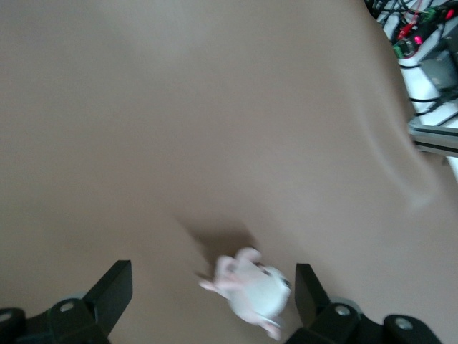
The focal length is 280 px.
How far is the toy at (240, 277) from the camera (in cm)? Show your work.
Real size ≈ 17.9 cm
Opposite edges: (218, 259), (281, 310)
Size in pixels = √((281 - 218)² + (310 - 259)²) = 81 px
Depth = focal length × real size / size in pixels = 280 × 17.9 / 81 = 61.9 cm
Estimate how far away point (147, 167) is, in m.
0.56
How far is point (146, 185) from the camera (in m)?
0.57
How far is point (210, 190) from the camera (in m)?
0.58
